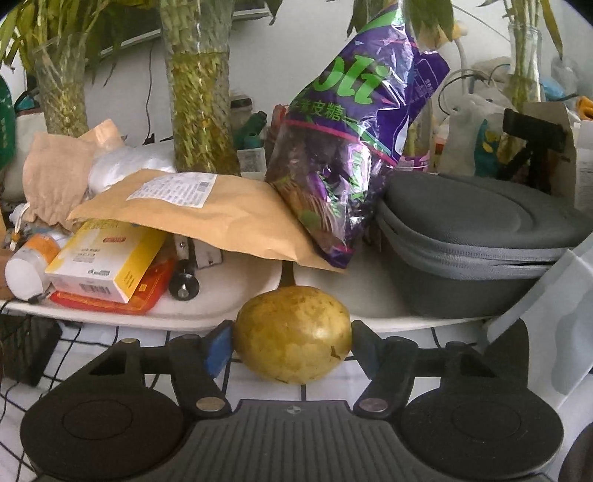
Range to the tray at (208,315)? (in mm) About 185 mm from the camera.
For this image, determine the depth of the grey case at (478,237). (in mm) Its depth is about 131 mm.
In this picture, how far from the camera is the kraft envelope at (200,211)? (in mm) Close to 175 mm.
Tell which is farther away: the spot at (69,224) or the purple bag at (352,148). The spot at (69,224) is deeper.
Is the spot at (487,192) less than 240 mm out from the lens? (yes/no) yes
